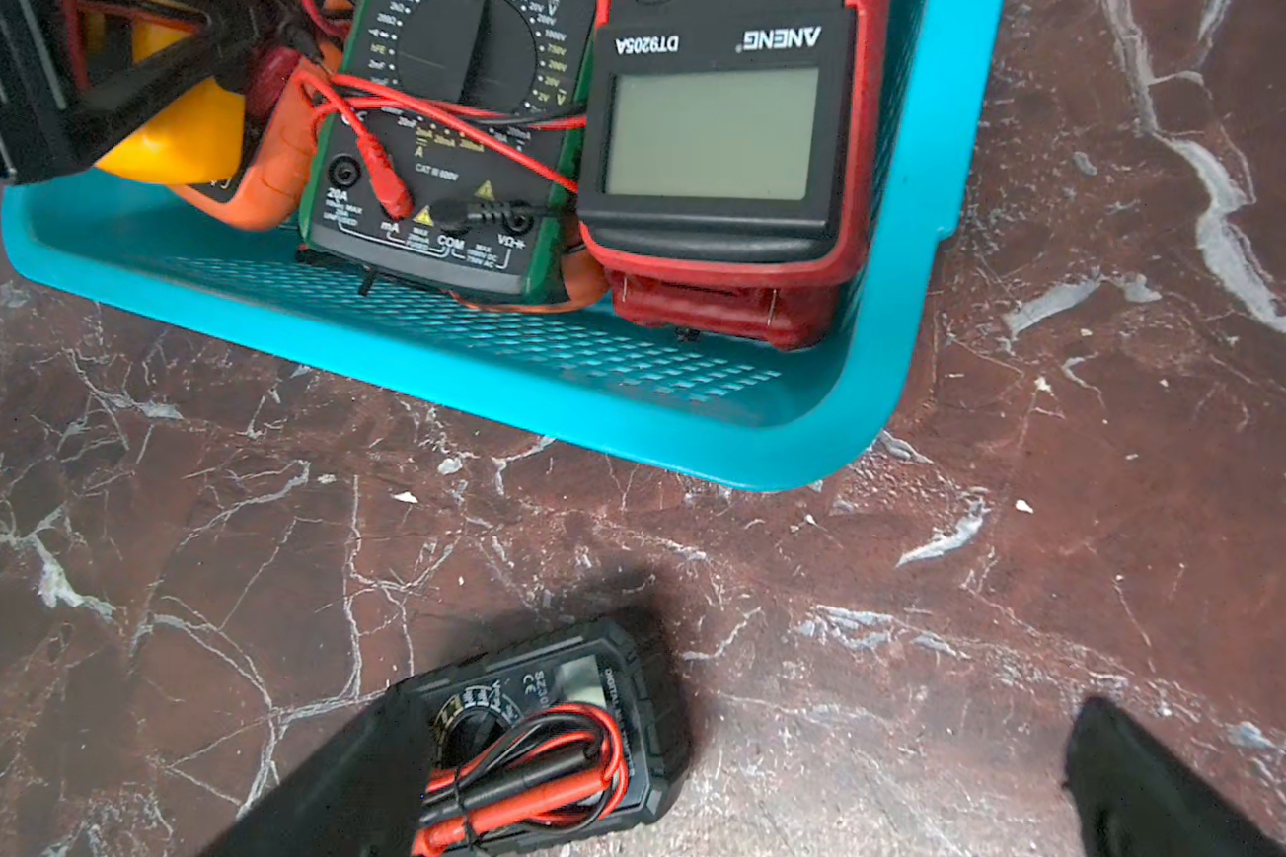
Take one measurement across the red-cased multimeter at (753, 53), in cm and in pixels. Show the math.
True size ≈ 8.6 cm
Edge pixels: (593, 41), (885, 63)
Size in the image = √((885 - 593)² + (63 - 41)²) = 293 px
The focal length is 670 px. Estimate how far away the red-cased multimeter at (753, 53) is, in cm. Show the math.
Depth = focal length × true size / size in the image = 670 × 8.6 / 293 = 19.7 cm
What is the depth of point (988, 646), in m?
0.227
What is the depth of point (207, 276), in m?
0.245
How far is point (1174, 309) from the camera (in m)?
0.225
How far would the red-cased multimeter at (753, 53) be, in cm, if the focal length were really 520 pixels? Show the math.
Depth = focal length × true size / size in the image = 520 × 8.6 / 293 = 15.3 cm
